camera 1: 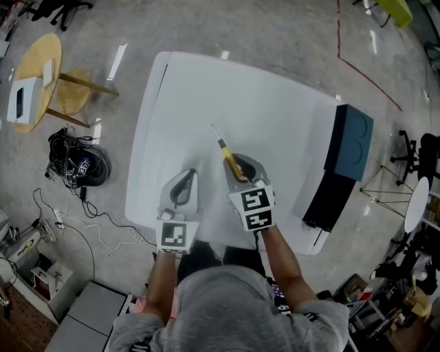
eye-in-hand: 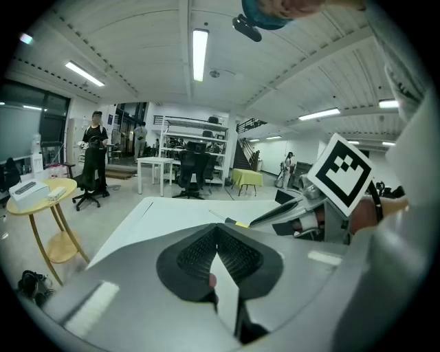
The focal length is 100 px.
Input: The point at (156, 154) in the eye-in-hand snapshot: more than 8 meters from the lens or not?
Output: No.
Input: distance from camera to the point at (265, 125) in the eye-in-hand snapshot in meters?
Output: 4.97 meters.
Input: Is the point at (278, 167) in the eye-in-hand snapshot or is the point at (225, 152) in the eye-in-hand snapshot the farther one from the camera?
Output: The point at (278, 167) in the eye-in-hand snapshot.
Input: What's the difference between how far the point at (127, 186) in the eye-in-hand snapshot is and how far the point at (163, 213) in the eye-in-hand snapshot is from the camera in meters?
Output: 1.80 meters.
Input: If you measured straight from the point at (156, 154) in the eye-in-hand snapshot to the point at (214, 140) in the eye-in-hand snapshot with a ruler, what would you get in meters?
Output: 3.36 meters.
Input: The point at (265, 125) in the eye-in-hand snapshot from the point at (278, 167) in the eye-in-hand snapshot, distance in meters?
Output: 2.48 meters.
